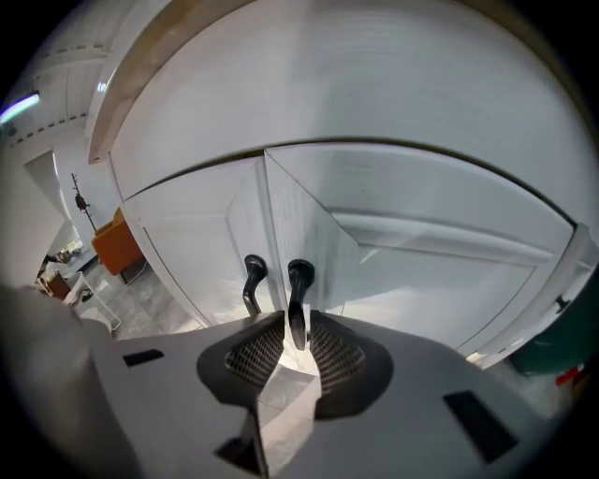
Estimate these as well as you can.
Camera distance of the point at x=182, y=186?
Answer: roughly 0.088 m
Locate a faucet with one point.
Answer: no faucet in view
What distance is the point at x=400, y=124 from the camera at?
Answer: roughly 0.036 m
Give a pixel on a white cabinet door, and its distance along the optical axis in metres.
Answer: x=421, y=272, 0.068 m
